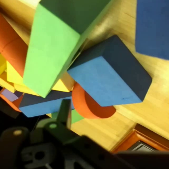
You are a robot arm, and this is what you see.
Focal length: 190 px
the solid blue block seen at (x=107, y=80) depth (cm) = 22
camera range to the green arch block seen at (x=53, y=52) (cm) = 17
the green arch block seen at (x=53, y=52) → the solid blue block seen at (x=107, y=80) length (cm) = 8
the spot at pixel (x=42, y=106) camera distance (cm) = 38
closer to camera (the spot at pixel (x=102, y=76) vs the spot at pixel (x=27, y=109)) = spot at pixel (x=102, y=76)
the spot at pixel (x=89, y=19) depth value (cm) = 14
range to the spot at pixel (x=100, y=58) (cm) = 20
